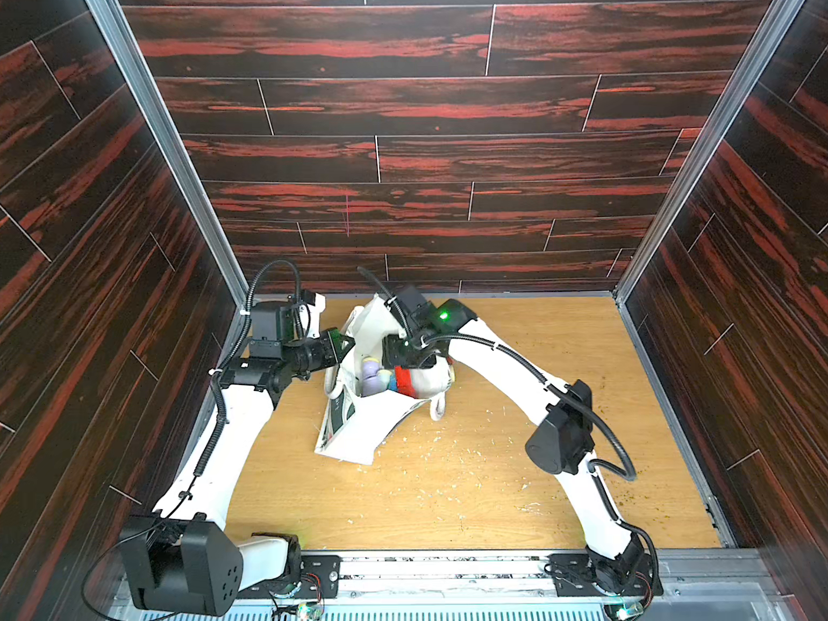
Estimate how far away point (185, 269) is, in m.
0.96
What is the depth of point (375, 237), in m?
1.06
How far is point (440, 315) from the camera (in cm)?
62.7
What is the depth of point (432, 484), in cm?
86.8
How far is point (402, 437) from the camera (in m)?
0.93
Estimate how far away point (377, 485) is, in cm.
86.3
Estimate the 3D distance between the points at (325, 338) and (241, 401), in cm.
20.3
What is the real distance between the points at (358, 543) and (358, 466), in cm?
15.4
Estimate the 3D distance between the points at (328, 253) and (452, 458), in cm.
64.3
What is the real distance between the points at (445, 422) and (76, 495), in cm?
70.3
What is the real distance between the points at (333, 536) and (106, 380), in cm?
51.6
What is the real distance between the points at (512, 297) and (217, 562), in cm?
102.5
